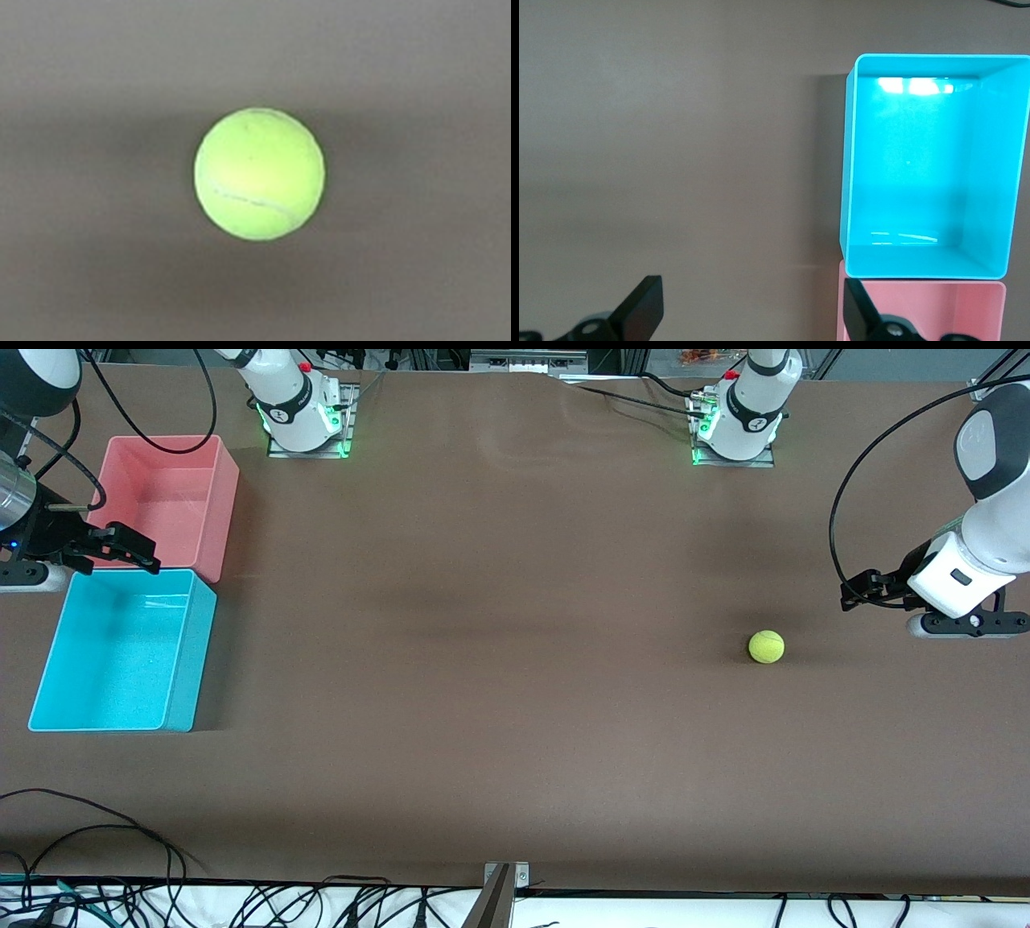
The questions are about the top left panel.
Find the true width of the ball at (x=259, y=173). Give it in mm.
Answer: 66 millimeters.
What's the camera's distance to the ball at (x=259, y=173)? Give it in mm.
Answer: 414 millimeters.
